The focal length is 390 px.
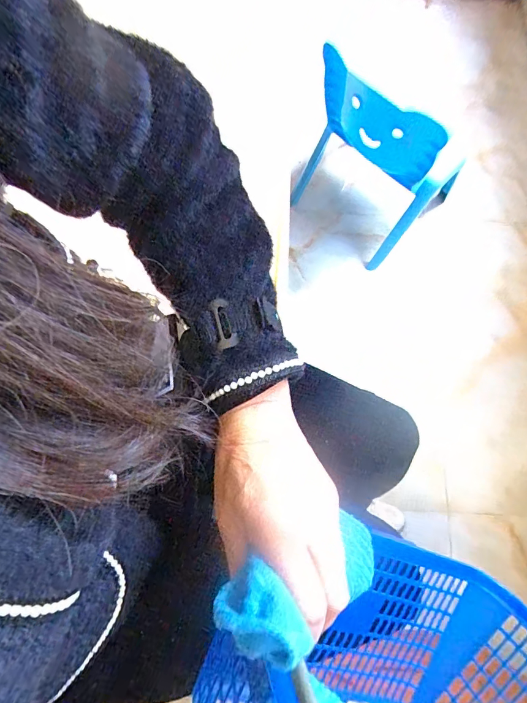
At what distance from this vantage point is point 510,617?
0.396m

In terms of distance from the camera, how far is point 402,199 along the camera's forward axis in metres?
1.129

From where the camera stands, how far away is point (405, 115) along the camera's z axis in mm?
690

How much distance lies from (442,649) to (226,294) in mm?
453

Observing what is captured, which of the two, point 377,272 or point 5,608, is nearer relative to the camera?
point 5,608

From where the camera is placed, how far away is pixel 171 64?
235 millimetres

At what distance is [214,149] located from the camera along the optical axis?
262 mm

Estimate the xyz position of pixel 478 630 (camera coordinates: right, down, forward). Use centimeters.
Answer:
(22.6, 29.4, 41.0)

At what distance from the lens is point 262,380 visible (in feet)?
0.761

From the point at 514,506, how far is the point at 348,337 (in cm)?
67.1

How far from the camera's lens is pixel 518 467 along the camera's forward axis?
3.601 feet

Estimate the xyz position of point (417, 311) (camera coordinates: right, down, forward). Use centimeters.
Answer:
(49.1, -12.8, 124.6)

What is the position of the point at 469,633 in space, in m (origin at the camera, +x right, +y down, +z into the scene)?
(0.219, 0.299, 0.414)

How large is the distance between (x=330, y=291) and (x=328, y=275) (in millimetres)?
58

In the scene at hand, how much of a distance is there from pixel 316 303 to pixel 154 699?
110.0 centimetres

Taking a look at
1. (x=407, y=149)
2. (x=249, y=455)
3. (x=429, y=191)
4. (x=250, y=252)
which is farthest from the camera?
(x=429, y=191)

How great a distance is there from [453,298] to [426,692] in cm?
105.3

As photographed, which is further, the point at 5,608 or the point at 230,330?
the point at 230,330

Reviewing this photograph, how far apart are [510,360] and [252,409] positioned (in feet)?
3.849

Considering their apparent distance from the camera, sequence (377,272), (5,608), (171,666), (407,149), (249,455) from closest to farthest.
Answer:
(5,608)
(249,455)
(171,666)
(407,149)
(377,272)

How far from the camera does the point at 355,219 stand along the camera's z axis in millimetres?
1206

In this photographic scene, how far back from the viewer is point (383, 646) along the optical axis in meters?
0.398

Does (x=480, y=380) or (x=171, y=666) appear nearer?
(x=171, y=666)
